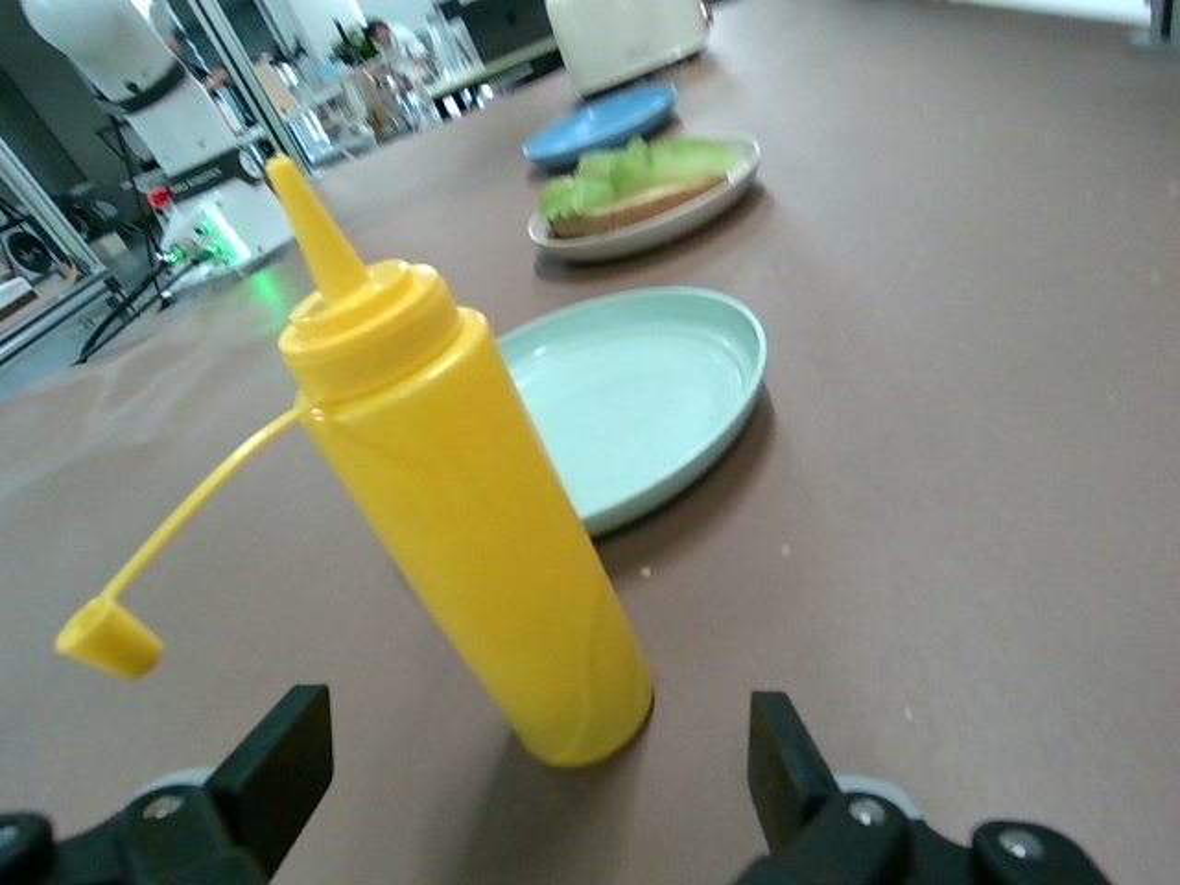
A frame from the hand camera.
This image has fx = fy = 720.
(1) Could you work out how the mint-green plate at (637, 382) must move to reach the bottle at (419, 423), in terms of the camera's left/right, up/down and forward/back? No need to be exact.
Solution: 6 cm to the left; 3 cm down; 23 cm back
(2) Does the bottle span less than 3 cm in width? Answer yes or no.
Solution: no
